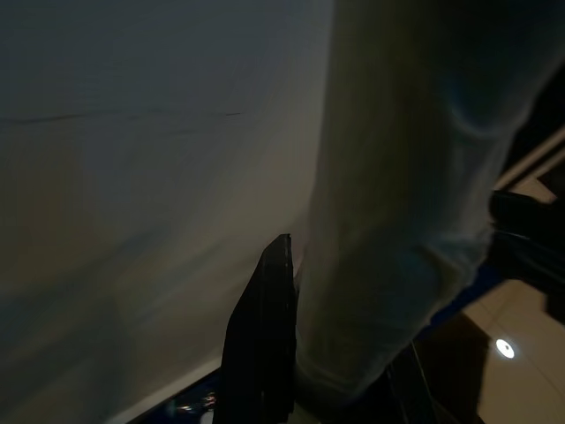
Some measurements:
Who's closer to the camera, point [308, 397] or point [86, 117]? point [308, 397]
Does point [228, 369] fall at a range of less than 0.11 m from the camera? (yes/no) yes
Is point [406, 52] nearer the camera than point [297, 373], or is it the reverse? point [406, 52]
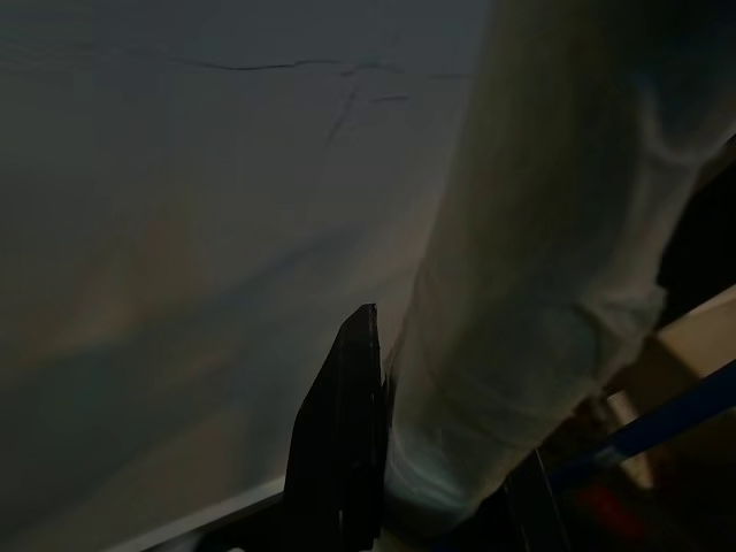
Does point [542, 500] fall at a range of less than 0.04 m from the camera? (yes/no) no
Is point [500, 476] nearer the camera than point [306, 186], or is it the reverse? point [500, 476]
